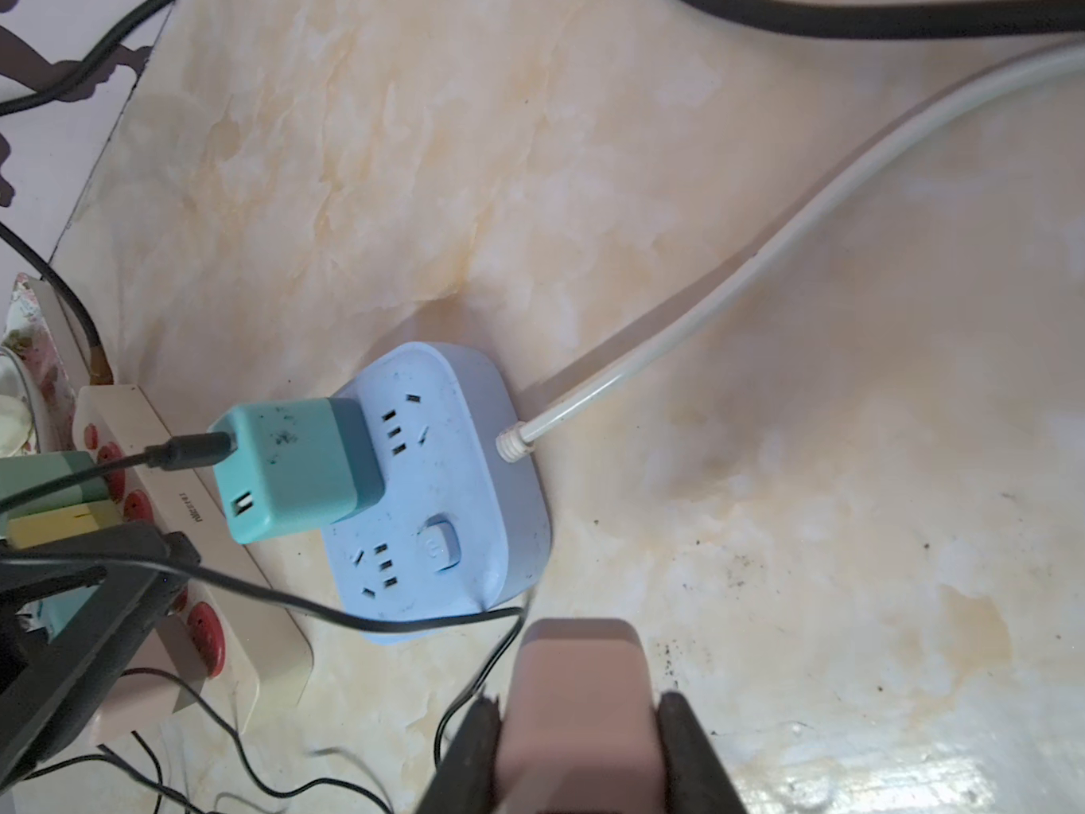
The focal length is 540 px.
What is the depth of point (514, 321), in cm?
21.3
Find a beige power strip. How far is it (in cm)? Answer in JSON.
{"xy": [247, 639], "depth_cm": 27.8}
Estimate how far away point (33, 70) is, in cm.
37.6
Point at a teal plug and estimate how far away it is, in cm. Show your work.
Pixel: (301, 477)
Opposite edges: (282, 402), (310, 529)
Size in the image = sqrt((310 - 282)**2 + (529 - 402)**2) = 130 px
True size ~ 4.2 cm
Depth = focal length * true size / size in the image = 540 * 4.2 / 130 = 17.4 cm
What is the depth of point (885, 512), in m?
0.150
